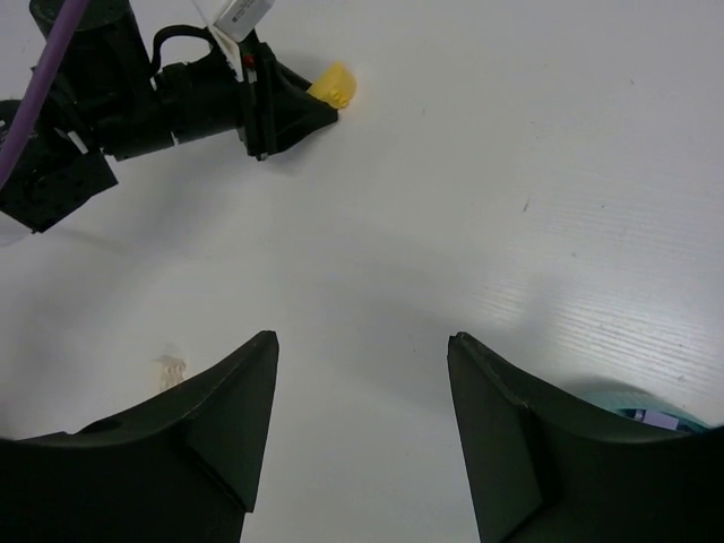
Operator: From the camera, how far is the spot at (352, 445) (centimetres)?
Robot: Close to 42.5 cm.
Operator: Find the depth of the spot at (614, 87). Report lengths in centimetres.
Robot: Roughly 37.2 cm.
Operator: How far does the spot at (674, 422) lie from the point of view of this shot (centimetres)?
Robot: Depth: 28.8 cm.
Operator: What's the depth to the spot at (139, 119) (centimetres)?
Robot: About 32.4 cm.
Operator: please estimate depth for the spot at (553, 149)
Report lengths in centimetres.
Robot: Its depth is about 38.4 cm.
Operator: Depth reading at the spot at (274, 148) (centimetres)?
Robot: Its depth is about 40.3 cm.
